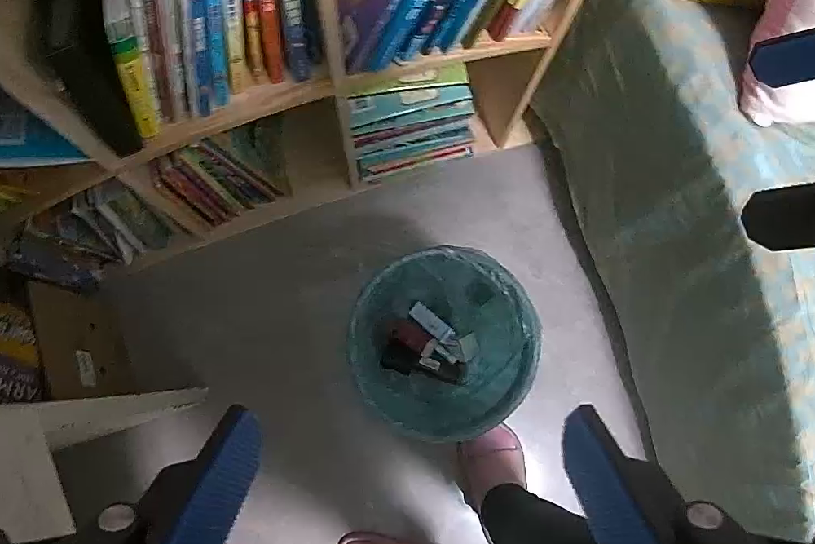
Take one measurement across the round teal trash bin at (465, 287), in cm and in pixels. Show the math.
Real size ~ 23.8 cm
Opposite edges: (399, 260), (488, 429)
Size in pixels = sqrt((488 - 399)**2 + (429 - 260)**2) = 191 px
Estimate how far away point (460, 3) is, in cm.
46.0
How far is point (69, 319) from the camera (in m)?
0.643
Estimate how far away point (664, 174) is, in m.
0.584
